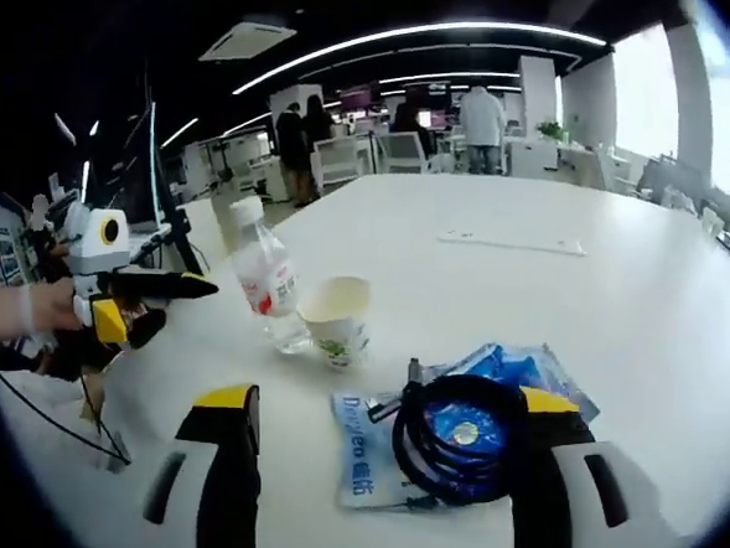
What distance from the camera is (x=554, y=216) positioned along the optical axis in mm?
506

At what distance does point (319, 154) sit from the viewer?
104.93 inches

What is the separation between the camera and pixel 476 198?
0.65 m

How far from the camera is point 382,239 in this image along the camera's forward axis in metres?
0.52

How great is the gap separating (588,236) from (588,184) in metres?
3.05

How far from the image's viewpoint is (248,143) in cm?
479.0

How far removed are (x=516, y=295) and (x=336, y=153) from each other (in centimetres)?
284.1

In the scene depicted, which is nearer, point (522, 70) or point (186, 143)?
point (522, 70)

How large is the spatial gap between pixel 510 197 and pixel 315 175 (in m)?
2.59

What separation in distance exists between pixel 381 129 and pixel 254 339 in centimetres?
344.8

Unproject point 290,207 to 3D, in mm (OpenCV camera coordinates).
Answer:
(-1142, -1007, 3806)

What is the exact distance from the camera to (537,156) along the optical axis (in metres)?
2.25

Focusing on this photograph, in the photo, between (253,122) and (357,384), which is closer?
(357,384)

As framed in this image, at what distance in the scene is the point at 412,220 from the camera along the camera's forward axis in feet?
1.90

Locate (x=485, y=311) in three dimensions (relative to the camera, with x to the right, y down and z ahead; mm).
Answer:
(148, 47, 297)

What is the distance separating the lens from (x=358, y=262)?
451 mm

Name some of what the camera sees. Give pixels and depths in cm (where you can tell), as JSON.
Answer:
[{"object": "white table", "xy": [619, 296]}, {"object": "water bottle", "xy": [269, 287]}, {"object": "blue packet", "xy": [383, 451], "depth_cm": 16.9}, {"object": "paper cup", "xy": [336, 319], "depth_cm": 21.0}, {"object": "coiled black cable", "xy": [460, 437]}]

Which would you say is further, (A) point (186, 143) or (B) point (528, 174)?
(A) point (186, 143)
